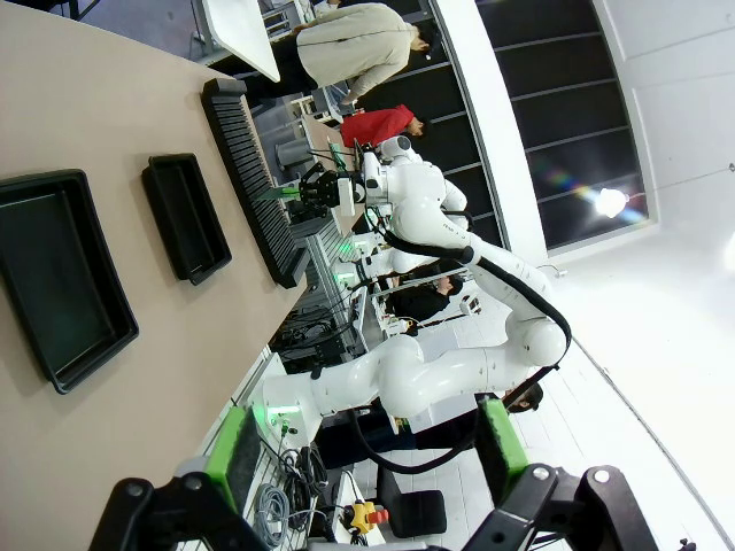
Query: Between the surface at (303, 285) and the surface at (596, 238), which is at greater depth? Reply in plain English.
Result: Between the surface at (303, 285) and the surface at (596, 238), the one lying at greater depth is the surface at (596, 238).
Query: How far away from the viewer does the surface at (299, 463) sit in centimeters? Round it. Reply in plain English.
Result: The distance from the camera to the surface at (299, 463) is 101cm.
Query: The surface at (563, 61) and the surface at (83, 471): which one is nearer to the camera? Reply in plain English.
Result: The nearer to the camera, of the surface at (563, 61) and the surface at (83, 471), is the surface at (83, 471).
